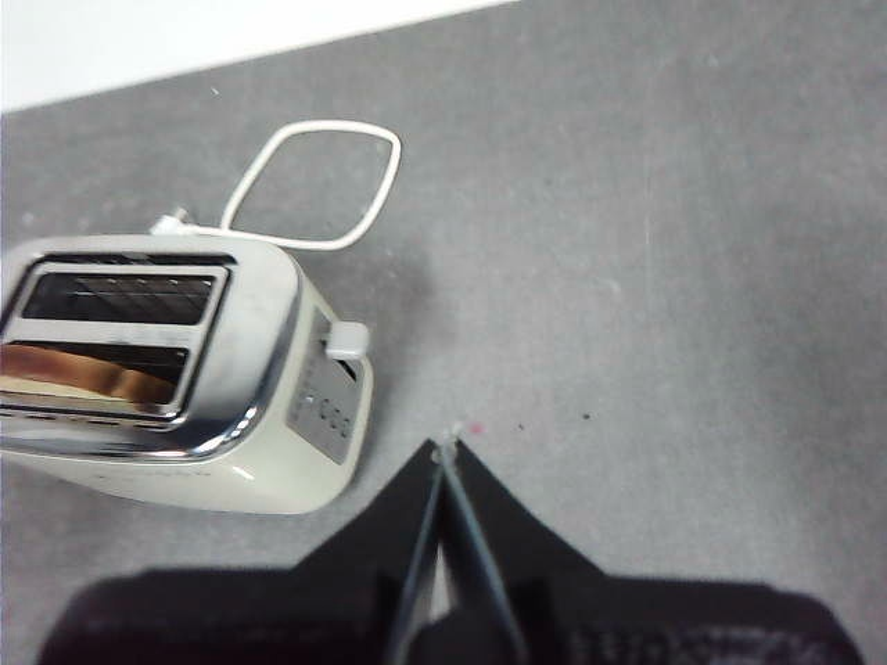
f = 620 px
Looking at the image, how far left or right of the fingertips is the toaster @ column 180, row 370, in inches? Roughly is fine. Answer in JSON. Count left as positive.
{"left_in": 6}

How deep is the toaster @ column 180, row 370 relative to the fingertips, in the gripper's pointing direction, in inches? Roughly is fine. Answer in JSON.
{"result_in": 9}

